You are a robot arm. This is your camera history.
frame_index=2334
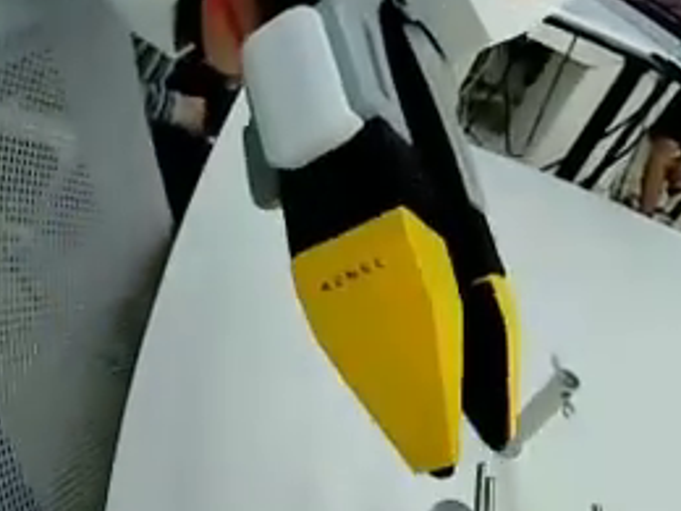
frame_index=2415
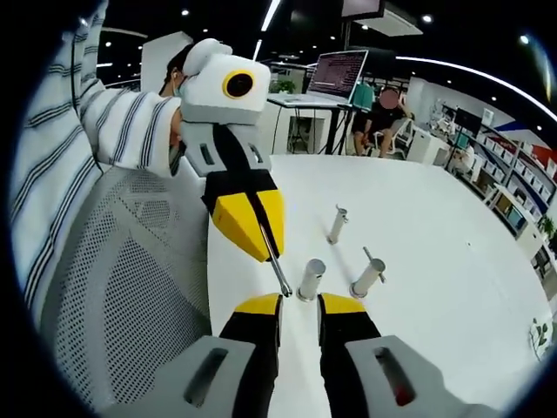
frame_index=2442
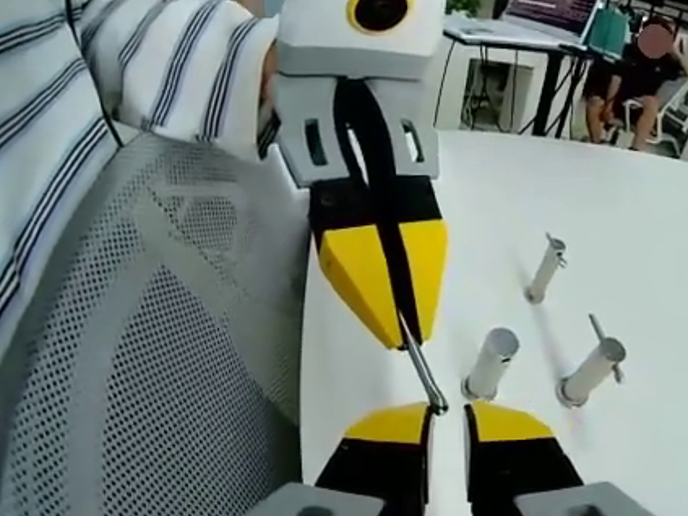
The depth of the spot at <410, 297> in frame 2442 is 0.13 metres.
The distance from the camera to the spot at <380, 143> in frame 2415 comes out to 1.98 metres.
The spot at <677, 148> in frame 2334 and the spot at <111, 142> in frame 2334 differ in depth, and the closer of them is the spot at <111, 142> in frame 2334.
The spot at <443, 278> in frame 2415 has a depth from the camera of 0.24 metres.
